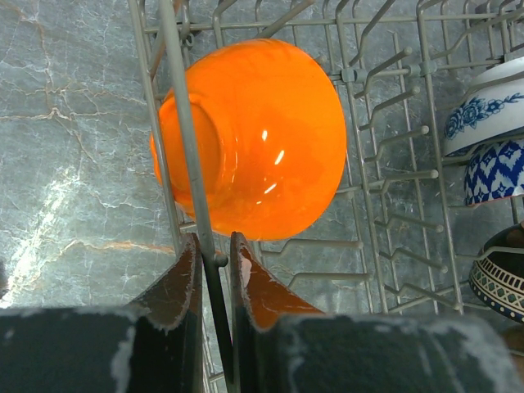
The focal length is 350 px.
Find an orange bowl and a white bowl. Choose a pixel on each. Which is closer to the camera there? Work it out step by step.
Orange bowl: at (266, 110), depth ~ 16.4 cm
White bowl: at (517, 106), depth ~ 24.3 cm
Comparison: 16.4 < 24.3
Answer: orange bowl
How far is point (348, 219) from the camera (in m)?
0.324
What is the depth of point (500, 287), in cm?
27.4
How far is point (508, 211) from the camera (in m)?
0.383
